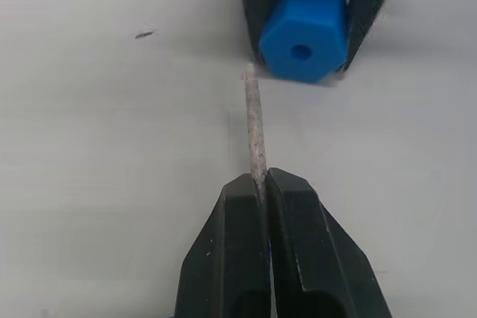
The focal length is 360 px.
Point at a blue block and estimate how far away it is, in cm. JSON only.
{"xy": [302, 41], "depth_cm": 12.3}
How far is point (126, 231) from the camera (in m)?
0.109
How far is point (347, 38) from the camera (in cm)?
12.8
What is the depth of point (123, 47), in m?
0.156
